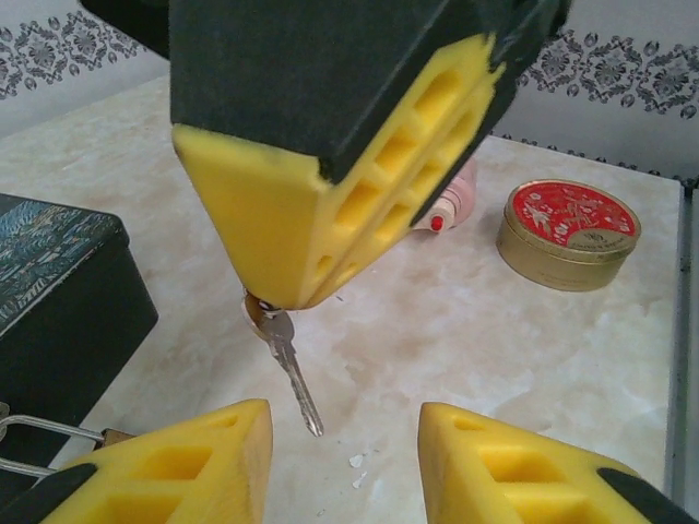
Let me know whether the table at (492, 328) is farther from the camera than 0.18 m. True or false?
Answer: True
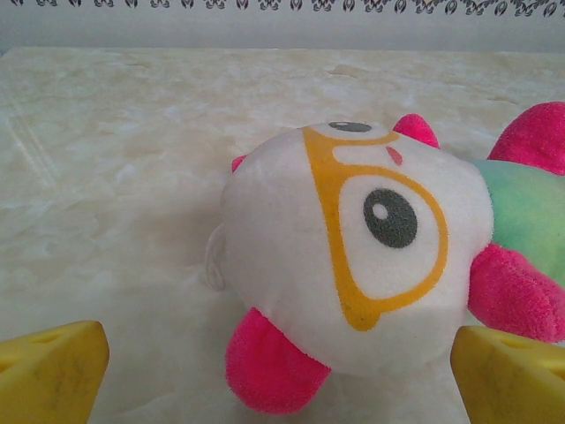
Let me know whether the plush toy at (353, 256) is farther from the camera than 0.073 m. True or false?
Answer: True
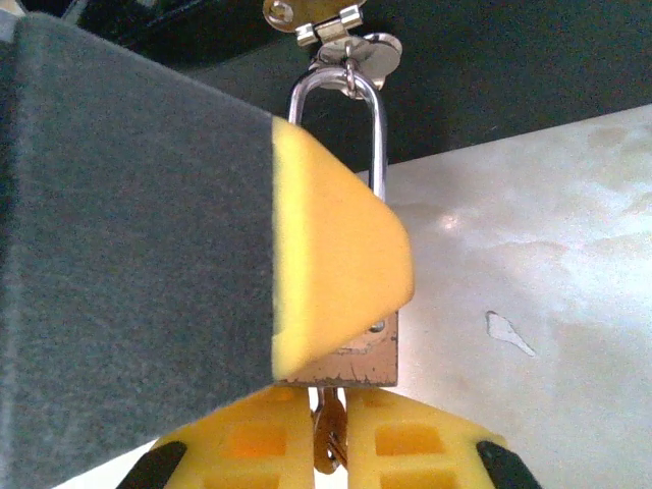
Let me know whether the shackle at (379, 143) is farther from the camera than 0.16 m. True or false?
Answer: False
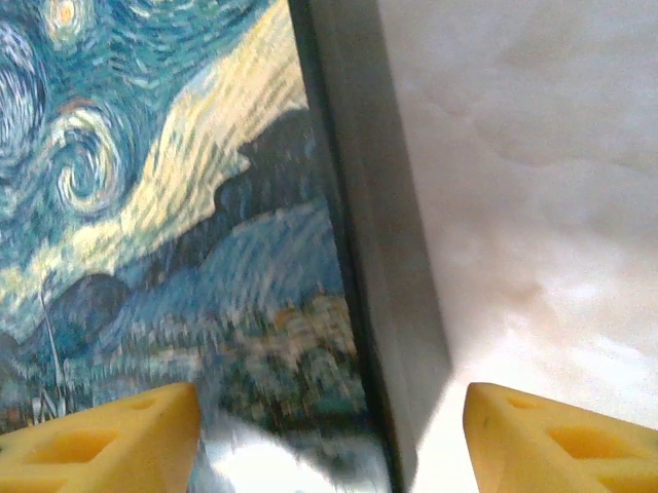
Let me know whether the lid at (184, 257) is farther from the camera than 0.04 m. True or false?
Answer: True
